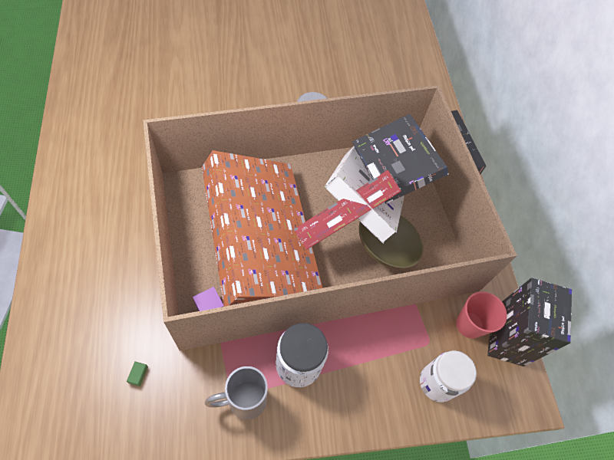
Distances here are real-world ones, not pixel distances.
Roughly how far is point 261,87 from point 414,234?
530 mm

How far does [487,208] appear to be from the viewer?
92.6cm

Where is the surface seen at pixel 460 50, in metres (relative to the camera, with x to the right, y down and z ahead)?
(0.482, -0.565, 1.582)

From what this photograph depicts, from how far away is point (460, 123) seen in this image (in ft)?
3.866

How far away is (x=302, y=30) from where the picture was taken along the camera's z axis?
1.338 metres

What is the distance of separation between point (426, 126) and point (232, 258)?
0.549m

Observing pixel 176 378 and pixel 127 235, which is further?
pixel 127 235

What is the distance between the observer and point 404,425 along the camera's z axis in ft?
2.903

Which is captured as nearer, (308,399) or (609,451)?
(308,399)

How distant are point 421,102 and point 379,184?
29.9 cm

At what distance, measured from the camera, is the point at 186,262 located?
99.4 cm

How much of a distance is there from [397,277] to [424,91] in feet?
1.425

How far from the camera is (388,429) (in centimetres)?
88.0

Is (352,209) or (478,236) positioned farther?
(478,236)

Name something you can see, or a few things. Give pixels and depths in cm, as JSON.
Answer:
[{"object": "block", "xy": [137, 373], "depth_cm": 87.0}]

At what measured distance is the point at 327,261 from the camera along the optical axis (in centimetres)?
102.0

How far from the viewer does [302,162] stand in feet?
3.712

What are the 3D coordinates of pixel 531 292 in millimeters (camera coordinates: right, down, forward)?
(377, 105, 844)
